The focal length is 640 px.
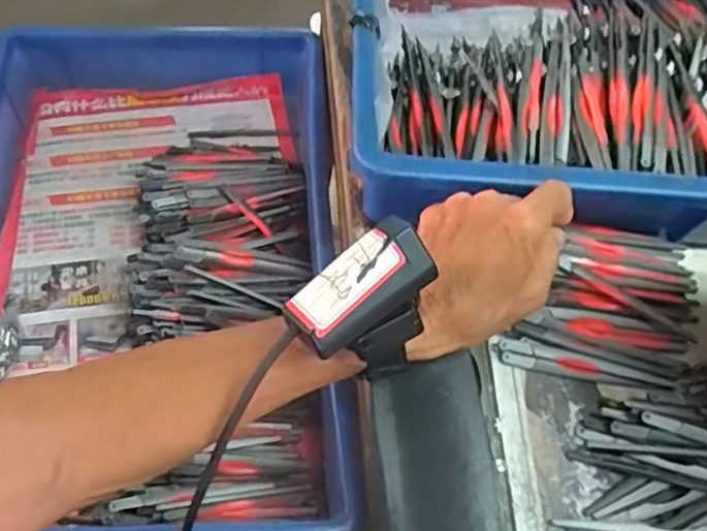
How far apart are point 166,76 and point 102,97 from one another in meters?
0.063

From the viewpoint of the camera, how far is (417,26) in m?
0.506

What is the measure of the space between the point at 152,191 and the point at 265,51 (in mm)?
170

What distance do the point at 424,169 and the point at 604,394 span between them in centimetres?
16.6

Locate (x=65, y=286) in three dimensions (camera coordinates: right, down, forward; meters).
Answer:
(-0.226, 0.017, 0.484)

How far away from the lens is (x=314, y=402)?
466 millimetres

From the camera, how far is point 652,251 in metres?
0.427

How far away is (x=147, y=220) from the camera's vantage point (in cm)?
49.3

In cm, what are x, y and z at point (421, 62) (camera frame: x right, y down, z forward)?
(4.4, -13.4, 42.4)

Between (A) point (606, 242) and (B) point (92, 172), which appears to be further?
(B) point (92, 172)

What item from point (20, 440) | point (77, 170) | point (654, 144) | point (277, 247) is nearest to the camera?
point (20, 440)

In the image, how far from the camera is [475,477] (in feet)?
1.116

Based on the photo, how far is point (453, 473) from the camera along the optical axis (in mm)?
339

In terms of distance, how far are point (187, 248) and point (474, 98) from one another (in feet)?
0.726

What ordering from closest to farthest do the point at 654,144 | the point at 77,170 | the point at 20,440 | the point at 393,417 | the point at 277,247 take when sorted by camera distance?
the point at 20,440
the point at 393,417
the point at 654,144
the point at 277,247
the point at 77,170

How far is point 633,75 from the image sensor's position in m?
0.397

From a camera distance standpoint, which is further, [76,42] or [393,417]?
[76,42]

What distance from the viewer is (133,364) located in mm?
290

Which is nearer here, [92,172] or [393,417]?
[393,417]

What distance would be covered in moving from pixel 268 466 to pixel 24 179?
0.320m

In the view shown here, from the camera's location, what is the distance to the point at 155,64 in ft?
1.845

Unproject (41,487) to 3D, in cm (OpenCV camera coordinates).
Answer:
(-13.1, 9.3, 26.0)

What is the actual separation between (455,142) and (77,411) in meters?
0.273
